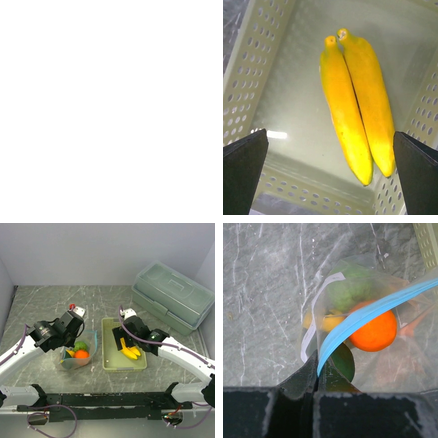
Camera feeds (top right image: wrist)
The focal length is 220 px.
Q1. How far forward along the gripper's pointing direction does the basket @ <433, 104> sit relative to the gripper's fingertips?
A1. Approximately 2.8 inches.

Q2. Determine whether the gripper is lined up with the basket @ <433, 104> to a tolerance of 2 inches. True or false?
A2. False

